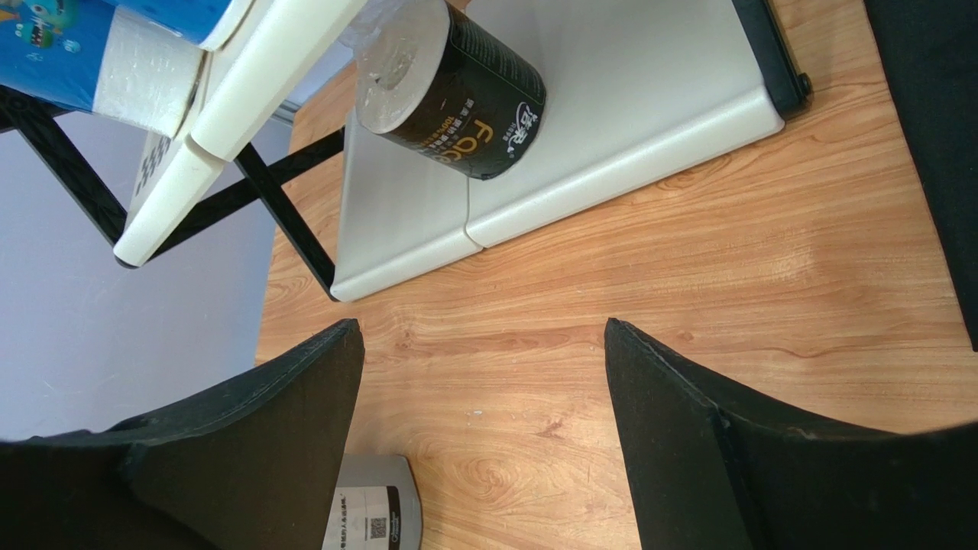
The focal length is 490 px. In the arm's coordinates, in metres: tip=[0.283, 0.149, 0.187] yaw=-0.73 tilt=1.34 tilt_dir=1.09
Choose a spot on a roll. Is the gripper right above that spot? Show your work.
Roll: at (449, 90)
Going straight down, the gripper lands at: (719, 383)
Offset right in the image ≈ -0.093 m
Offset up in the image ≈ 0.184 m
Image right, in the arm's axes = (cos(yaw), sin(yaw)) = (cos(-0.73), sin(-0.73)) = (0.745, -0.667)
Image up, in the arm's axes = (-sin(yaw), cos(yaw)) = (0.667, 0.745)
Move = offset right × image right + offset up × image up = -0.093 × (0.745, -0.667) + 0.184 × (0.667, 0.745) = (0.053, 0.199) m
Target = tip + move = (0.283, 0.149) + (0.053, 0.199) = (0.336, 0.348) m
Length of the move = √(0.053² + 0.199²) = 0.206 m
Lined up (within 0.02 m)? 0.206 ≥ 0.02, so no
